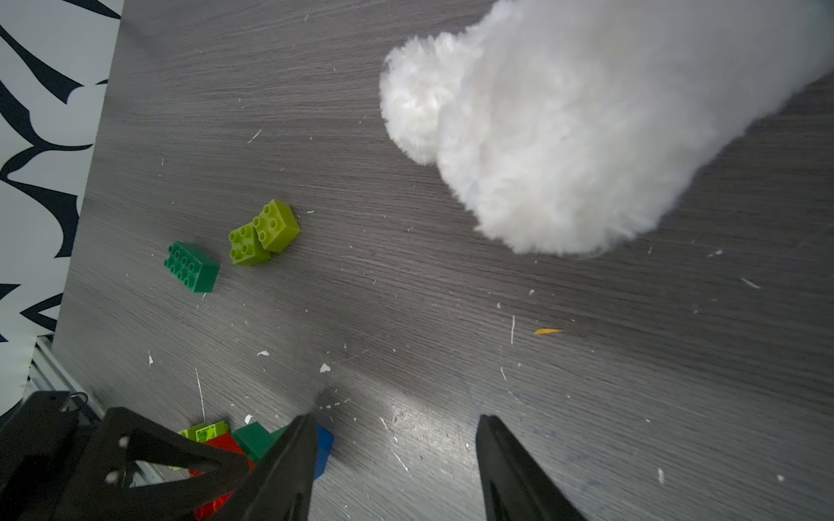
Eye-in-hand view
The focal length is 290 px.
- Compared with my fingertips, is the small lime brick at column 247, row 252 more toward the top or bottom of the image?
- The small lime brick at column 247, row 252 is closer to the top edge than the fingertips.
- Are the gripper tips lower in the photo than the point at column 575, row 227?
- Yes.
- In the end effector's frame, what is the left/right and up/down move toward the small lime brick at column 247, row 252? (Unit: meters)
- The gripper should go 0.146 meters left and 0.026 meters down.
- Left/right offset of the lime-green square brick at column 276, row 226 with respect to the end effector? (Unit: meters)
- Roughly 0.114 meters left.
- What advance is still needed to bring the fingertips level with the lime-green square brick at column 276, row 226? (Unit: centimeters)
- 18.2 centimeters along the approach axis.
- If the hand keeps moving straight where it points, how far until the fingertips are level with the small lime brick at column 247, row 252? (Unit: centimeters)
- Close to 18.4 centimeters.
